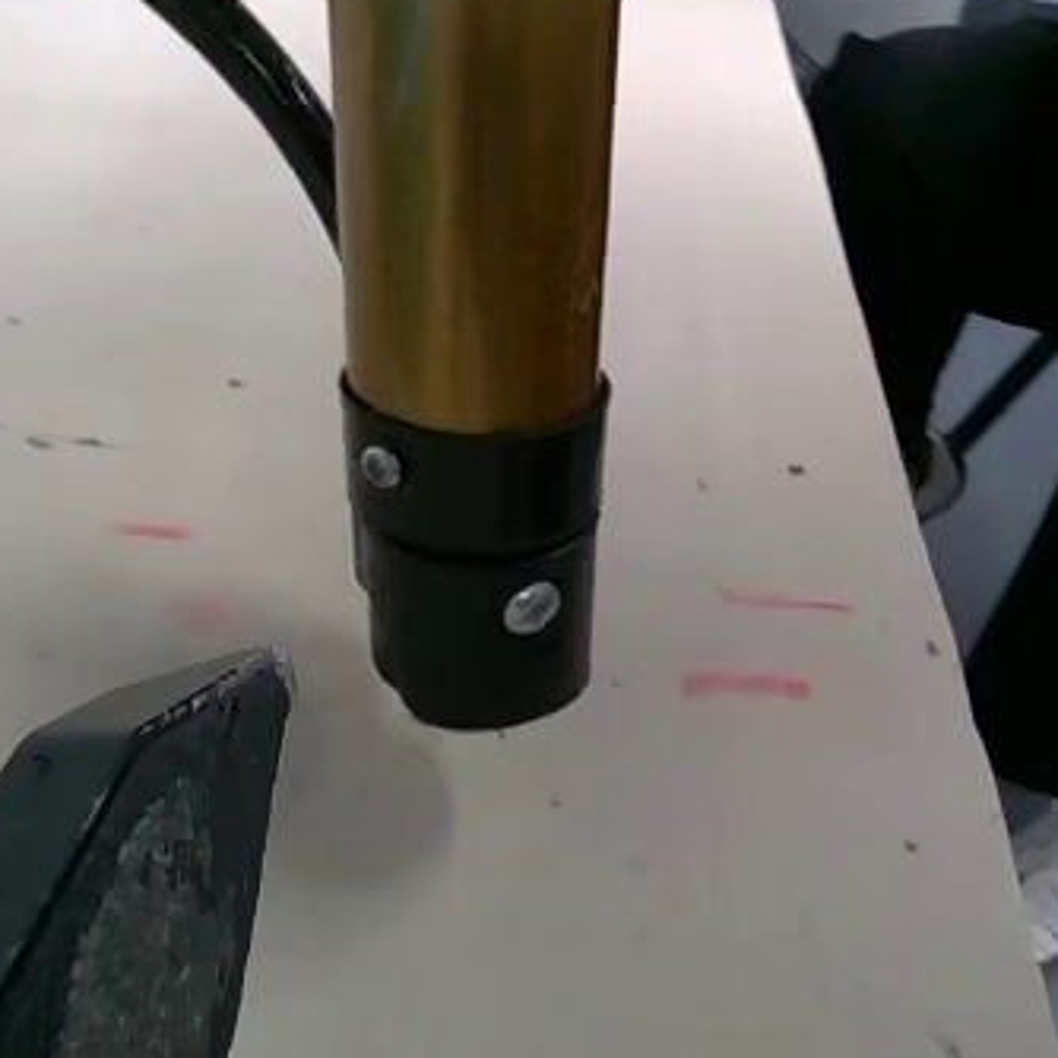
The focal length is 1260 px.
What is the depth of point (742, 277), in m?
0.265
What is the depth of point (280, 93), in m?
0.139
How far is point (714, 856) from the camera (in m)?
0.155
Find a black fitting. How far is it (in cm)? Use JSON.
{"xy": [473, 521], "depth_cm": 12.8}
